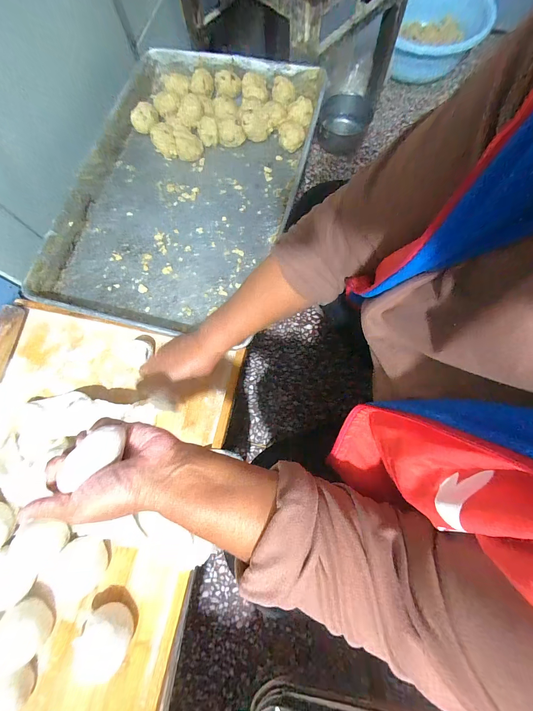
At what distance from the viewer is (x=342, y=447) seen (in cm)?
28.8

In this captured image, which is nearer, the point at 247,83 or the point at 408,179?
the point at 408,179

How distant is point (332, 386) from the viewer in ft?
2.335

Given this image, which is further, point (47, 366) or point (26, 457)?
point (47, 366)

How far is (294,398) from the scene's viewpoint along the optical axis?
71.0 centimetres

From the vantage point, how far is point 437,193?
0.225 meters

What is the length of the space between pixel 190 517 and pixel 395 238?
293mm

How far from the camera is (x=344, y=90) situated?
878mm

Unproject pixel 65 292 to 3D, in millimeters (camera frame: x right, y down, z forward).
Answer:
(-359, -113, 505)

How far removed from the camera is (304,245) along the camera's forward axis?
29.8 cm

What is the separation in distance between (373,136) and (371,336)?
3.065ft

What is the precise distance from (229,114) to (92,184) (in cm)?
29.7

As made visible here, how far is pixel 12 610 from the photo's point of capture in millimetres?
386

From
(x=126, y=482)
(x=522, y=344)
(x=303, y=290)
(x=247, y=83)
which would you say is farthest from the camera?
(x=247, y=83)

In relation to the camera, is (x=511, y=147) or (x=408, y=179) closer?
(x=511, y=147)

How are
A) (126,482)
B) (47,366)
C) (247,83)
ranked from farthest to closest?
(247,83)
(47,366)
(126,482)

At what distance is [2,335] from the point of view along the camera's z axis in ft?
1.565

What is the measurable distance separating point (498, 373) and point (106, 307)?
533 millimetres

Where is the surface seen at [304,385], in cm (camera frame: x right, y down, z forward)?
(9.7, 7.6, 71.7)

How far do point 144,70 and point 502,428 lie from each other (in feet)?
2.978

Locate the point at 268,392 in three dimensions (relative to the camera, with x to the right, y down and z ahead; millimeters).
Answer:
(4, 94, 712)

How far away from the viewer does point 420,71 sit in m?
0.899

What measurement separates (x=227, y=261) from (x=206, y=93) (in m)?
0.370
